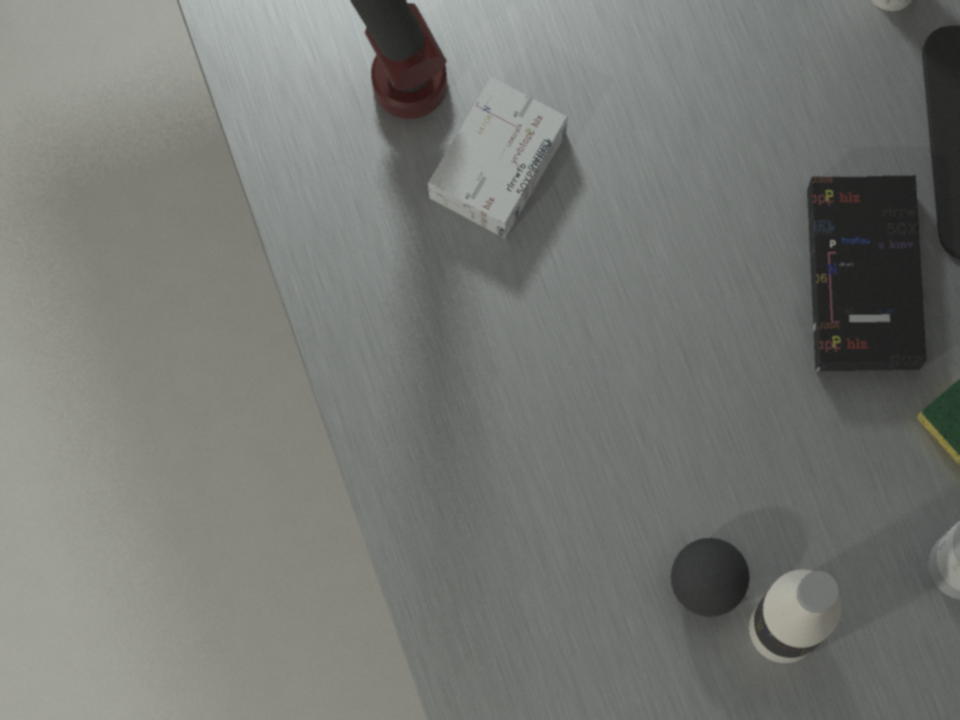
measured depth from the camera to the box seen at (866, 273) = 2.0 meters.
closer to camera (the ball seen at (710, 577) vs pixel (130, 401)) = The ball seen at (710, 577).
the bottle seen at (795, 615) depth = 1.8 meters.
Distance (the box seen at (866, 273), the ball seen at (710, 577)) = 0.3 meters.
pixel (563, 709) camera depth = 2.0 meters.
